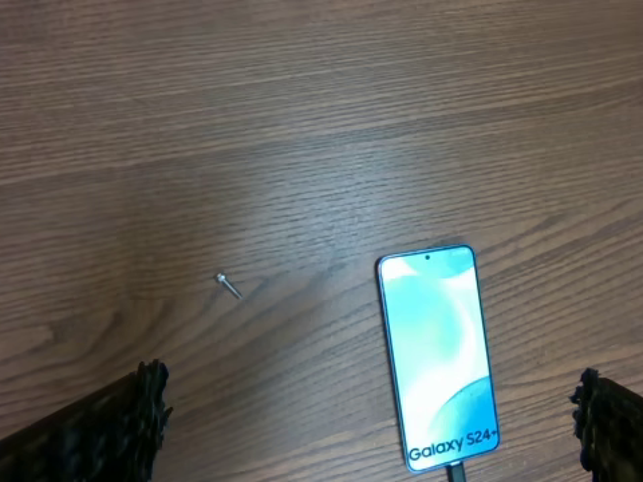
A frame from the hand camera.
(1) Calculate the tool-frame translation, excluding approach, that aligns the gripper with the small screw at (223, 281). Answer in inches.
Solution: 4.0 inches left / 3.1 inches down
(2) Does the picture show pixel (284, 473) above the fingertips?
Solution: nope
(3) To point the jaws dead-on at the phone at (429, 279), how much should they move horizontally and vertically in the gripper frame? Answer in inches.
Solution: 1.6 inches right / 3.6 inches down
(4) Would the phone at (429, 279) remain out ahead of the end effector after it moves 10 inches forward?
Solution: nope
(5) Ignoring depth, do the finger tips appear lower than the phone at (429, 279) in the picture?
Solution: yep
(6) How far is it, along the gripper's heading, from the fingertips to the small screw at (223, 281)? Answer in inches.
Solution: 7.0 inches
